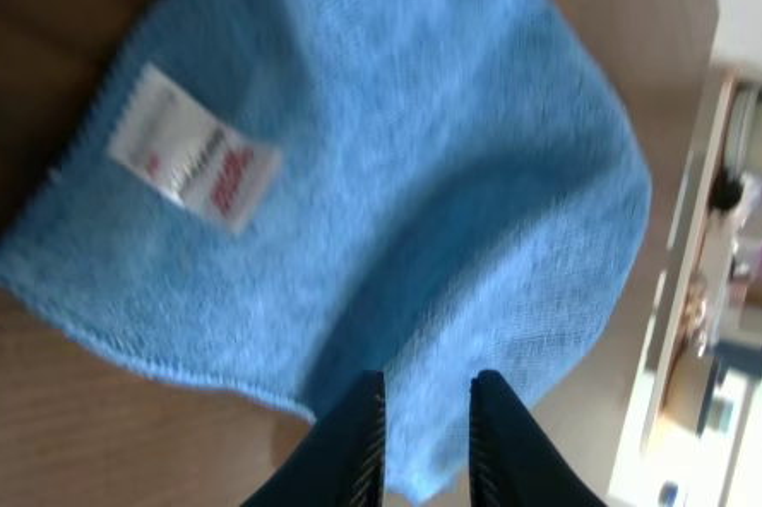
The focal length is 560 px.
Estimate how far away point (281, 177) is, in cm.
15.0
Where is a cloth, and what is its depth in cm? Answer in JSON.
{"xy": [427, 259], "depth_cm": 18.6}
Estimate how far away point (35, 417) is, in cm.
11.2
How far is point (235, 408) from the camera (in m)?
0.16
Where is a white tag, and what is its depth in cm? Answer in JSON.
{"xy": [209, 170], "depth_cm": 13.0}
